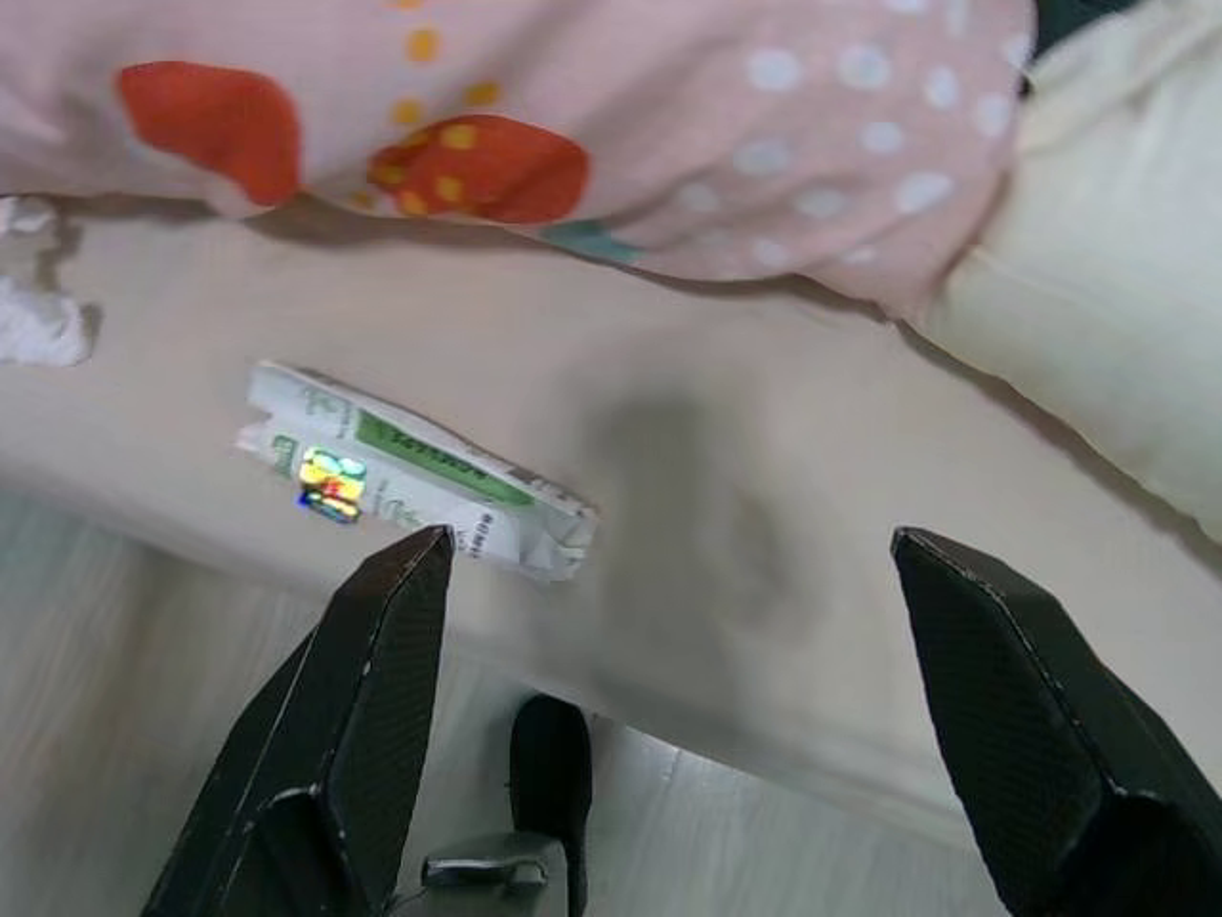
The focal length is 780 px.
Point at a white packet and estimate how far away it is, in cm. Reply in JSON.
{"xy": [516, 520], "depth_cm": 27.0}
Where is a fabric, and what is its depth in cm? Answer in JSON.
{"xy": [1083, 300], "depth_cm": 21.1}
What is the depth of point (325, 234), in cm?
29.1
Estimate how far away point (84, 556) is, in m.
0.70
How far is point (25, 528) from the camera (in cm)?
70.2
